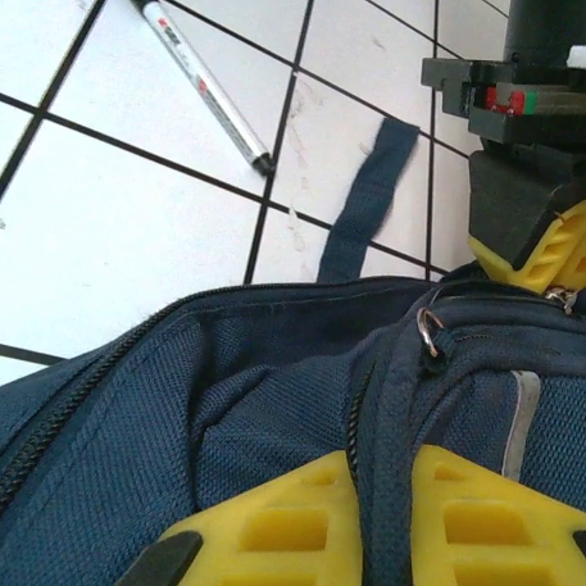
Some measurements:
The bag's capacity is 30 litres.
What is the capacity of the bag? The bag's capacity is 30 litres.
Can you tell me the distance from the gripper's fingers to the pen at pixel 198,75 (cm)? That's about 23.0 cm.
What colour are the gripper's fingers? The gripper's fingers are yellow.
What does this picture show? It shows yellow gripper fingers at a zippered fabric bag, with a marker lying on the tiled surface nearby.
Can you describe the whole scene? A dark blue fabric bag with zippers fills the lower part of the view, with a pair of yellow gripper fingers closing around part of it. Behind it, a white marker with a dark tip and a dark blue strap lie on white tiles with dark grout lines. Part of another black and yellow gripper device is visible at the upper right.
